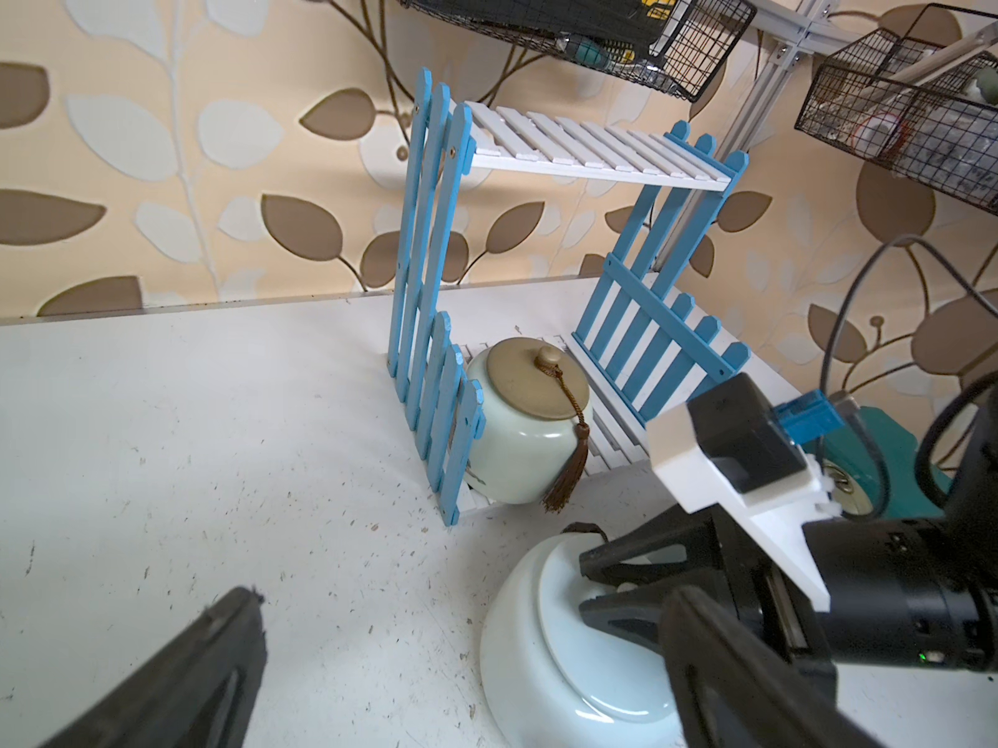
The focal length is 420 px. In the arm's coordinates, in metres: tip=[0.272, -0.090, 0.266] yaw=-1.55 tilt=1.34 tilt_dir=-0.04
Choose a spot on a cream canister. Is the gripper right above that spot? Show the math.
Cream canister: pixel (522, 445)
Going straight down, the gripper lands: below the image
Error right in the image ~ 0.083 m
Error up in the image ~ 0.188 m
Image right, in the arm's axes = (cos(yaw), sin(yaw)) = (cos(-1.55), sin(-1.55)) = (0.021, -1.000)
Image up, in the arm's axes = (-sin(yaw), cos(yaw)) = (1.000, 0.021)
Move = error right * image right + error up * image up = 0.083 * (0.021, -1.000) + 0.188 * (1.000, 0.021) = (0.190, -0.079) m
New position = tip + move = (0.272, -0.090) + (0.190, -0.079) = (0.462, -0.169) m
Length of the move = sqrt(0.190**2 + (-0.079)**2) = 0.206 m
Lined up (within 0.02 m)? 0.206 >= 0.02, so no
